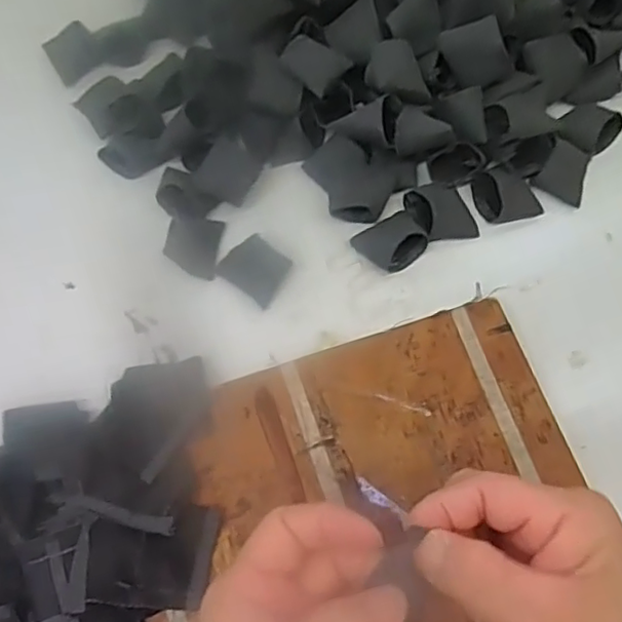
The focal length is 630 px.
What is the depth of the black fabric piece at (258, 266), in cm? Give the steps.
Edges: (230, 250), (281, 288)
Physical span: about 4.0 cm
Span in the image = sqrt((281 - 230)^2 + (288 - 250)^2) = 64 px
Depth = focal length * physical span / span in the image = 630 * 4.0 / 64 = 39.4 cm
